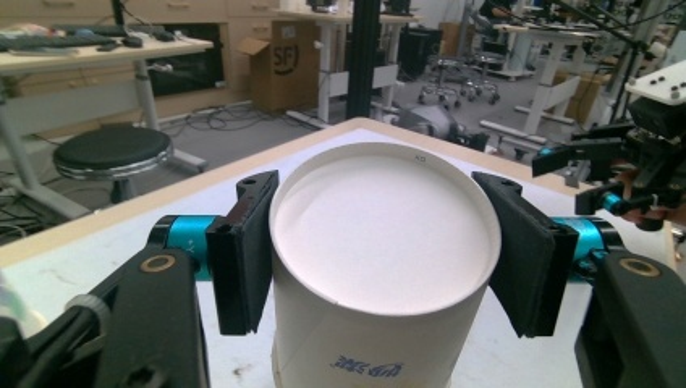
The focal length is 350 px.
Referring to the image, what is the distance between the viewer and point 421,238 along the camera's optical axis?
8.9 cm

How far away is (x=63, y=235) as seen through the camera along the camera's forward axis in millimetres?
372

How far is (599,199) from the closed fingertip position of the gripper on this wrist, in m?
0.283

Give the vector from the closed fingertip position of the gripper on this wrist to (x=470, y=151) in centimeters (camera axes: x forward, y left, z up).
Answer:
(55.4, -23.2, 8.9)

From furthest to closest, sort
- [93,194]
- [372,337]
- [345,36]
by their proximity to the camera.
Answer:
[345,36], [93,194], [372,337]

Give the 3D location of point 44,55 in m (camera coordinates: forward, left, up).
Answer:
(1.095, 0.938, 0.434)

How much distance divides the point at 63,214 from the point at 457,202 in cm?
168.3

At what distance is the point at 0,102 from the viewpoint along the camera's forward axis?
4.263 ft

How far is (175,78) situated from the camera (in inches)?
99.64

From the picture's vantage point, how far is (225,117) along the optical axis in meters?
2.623

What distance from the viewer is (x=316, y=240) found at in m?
0.087

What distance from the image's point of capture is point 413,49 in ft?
13.584

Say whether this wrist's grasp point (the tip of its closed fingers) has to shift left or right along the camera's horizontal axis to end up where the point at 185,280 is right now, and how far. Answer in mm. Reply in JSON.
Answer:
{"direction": "left", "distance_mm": 39}

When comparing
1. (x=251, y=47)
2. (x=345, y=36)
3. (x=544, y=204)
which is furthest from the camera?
(x=345, y=36)

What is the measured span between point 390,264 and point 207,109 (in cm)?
296.6

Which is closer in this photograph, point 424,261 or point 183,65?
point 424,261

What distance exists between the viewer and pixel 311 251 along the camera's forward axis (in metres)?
0.085

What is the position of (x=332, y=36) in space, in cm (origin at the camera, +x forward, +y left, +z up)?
(227.9, 7.0, 102.5)

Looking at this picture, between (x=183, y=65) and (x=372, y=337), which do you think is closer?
(x=372, y=337)

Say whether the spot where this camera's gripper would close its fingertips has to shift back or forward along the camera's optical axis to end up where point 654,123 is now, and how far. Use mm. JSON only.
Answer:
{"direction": "forward", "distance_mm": 194}

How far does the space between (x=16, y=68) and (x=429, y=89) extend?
10.112ft

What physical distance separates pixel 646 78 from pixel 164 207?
52.0cm

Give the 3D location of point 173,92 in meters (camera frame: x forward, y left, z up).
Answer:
(2.560, 1.240, 0.739)

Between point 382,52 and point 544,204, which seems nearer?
point 544,204

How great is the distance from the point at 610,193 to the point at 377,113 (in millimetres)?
2154

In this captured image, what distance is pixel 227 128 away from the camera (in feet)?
7.973
